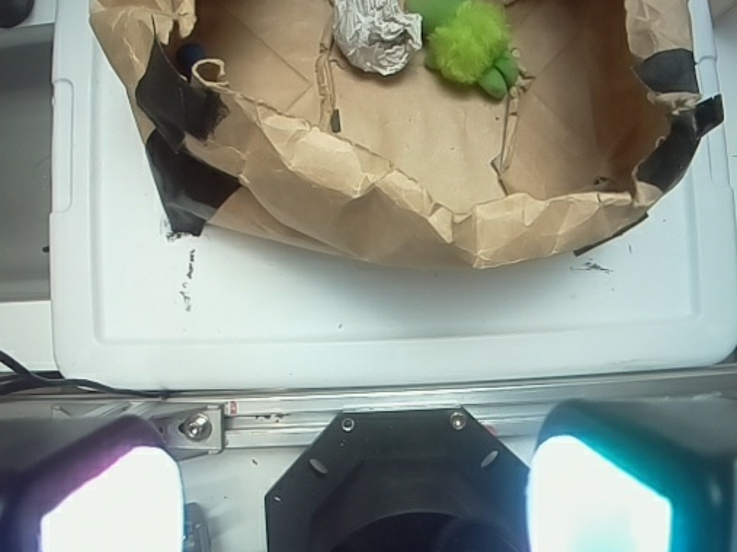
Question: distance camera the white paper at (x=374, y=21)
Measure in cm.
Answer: 25.2 cm.

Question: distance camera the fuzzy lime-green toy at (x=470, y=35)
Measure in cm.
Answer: 25.7 cm.

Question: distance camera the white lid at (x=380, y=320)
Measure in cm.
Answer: 27.5 cm.

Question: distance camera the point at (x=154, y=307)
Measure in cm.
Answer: 27.2 cm.

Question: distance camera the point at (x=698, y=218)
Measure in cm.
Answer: 28.5 cm.

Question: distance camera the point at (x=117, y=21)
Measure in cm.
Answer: 18.3 cm.

